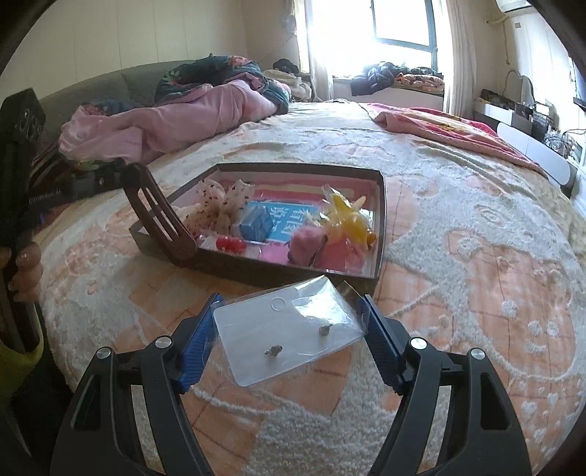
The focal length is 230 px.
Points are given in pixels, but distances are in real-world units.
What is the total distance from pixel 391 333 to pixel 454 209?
1.003 feet

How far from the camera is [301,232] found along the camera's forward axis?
207 mm

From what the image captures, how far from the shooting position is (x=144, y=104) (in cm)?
101.0

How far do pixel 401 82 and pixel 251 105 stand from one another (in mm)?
2207

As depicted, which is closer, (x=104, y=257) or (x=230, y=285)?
(x=230, y=285)

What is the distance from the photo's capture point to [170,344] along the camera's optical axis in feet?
0.22

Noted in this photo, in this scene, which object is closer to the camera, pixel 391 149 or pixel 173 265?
pixel 173 265

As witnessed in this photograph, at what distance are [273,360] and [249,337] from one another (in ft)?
0.05

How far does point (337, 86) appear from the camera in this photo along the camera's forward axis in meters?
2.19

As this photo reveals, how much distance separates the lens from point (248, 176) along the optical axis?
0.39m

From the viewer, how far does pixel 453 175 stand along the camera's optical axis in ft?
1.23

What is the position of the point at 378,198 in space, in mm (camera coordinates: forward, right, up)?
(284, 118, 58)

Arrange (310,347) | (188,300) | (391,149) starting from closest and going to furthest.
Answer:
(310,347), (188,300), (391,149)

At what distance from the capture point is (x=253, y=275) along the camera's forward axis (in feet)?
0.62

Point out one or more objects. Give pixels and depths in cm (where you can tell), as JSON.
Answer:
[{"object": "clip", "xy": [161, 216]}, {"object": "earring card", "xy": [286, 330], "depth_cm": 9.3}, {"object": "blue box", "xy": [256, 223], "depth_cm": 23.8}, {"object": "yellow bow", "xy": [344, 216], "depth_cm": 22.0}, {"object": "shallow brown box", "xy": [381, 205]}, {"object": "pink quilt", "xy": [176, 117], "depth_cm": 64.7}]

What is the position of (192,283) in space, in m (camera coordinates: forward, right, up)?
(0.212, -0.101, -0.043)

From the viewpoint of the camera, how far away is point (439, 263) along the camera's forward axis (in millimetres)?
203

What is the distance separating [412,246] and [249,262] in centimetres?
17.9
